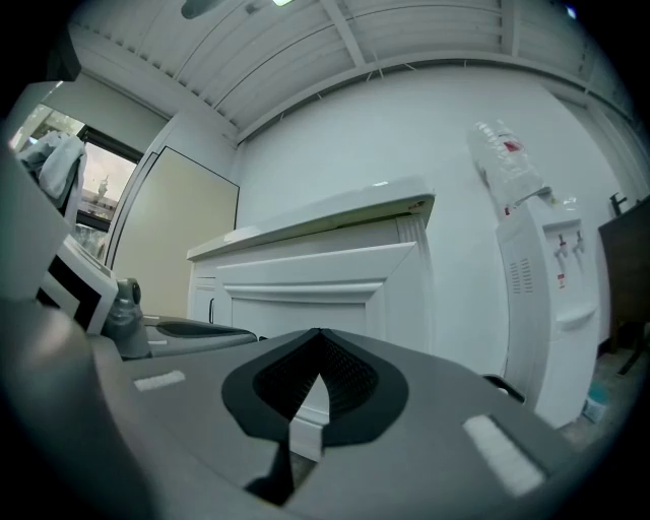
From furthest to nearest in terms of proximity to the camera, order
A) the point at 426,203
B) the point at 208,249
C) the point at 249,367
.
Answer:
the point at 208,249 → the point at 426,203 → the point at 249,367

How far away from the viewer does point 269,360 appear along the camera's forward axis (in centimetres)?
6.4

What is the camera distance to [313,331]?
9.8 centimetres

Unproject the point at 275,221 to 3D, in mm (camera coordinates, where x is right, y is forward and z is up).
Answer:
(-120, 354, 87)

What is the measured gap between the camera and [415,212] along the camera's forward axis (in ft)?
0.856

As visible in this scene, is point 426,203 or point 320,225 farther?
point 320,225

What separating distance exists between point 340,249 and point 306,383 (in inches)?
10.35

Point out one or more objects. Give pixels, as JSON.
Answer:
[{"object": "water bottle", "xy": [506, 152]}]

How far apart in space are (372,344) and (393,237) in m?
0.240

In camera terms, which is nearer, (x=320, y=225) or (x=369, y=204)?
(x=369, y=204)

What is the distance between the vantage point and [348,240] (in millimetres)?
317

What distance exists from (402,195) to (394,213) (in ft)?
0.155

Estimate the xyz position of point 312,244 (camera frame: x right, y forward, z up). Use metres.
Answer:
(-0.031, 0.355, 0.032)

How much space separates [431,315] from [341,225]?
0.793ft

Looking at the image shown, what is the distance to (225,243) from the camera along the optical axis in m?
0.456

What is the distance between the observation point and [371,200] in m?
0.253

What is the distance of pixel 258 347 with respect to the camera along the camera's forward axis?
0.074 metres

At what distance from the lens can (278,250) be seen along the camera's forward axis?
0.400 meters
